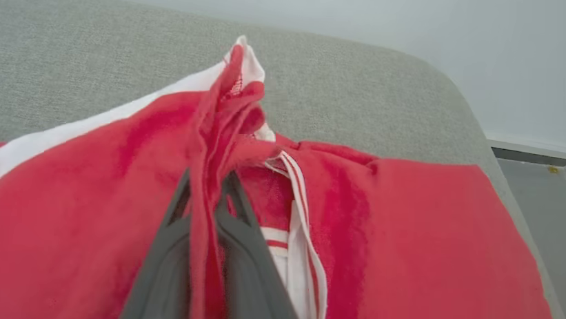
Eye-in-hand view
As for point 492,14 and point 132,56, the farther away is point 492,14.
